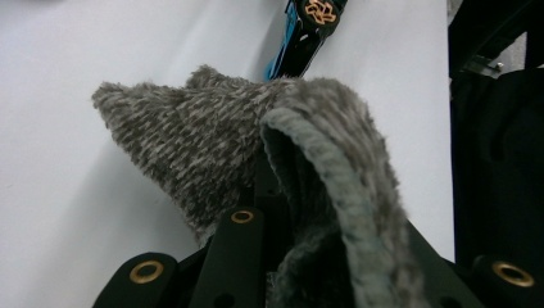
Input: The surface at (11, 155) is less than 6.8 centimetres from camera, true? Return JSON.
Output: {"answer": false}
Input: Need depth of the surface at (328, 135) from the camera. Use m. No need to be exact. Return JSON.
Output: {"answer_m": 0.07}
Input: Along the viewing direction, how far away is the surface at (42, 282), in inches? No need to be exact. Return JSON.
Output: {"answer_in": 5}
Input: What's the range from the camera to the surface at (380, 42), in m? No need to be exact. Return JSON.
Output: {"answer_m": 0.23}
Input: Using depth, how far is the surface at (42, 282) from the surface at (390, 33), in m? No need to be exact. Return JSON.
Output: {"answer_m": 0.29}
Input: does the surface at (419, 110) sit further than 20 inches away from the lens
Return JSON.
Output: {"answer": false}
